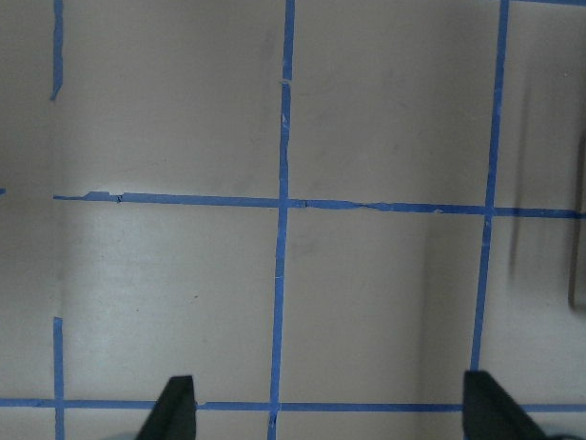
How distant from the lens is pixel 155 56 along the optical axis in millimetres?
471

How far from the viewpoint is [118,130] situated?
18.76 inches

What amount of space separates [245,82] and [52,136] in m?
0.216

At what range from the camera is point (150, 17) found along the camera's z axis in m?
0.466

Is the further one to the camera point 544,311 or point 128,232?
point 544,311

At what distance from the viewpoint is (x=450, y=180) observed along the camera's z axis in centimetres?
50.0

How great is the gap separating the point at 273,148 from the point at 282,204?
6.3 cm

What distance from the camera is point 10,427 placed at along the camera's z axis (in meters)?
0.504

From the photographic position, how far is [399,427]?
527mm

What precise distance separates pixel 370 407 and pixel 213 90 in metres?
0.408

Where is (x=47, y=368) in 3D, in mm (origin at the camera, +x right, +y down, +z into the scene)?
(-279, 168, 499)

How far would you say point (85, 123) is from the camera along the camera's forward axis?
0.474 metres

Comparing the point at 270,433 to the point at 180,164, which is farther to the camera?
the point at 270,433

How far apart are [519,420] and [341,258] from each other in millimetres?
391

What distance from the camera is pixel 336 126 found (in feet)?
1.598

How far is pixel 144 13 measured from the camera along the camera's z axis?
0.466 meters

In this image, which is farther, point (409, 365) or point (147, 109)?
point (409, 365)

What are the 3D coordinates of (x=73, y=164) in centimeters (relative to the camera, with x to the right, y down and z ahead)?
(-23.8, -6.0, 47.8)

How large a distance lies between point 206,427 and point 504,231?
41.6 centimetres

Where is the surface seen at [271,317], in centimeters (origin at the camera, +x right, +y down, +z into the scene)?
(-2.5, 11.2, 50.6)

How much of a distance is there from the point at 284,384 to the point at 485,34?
0.457 m
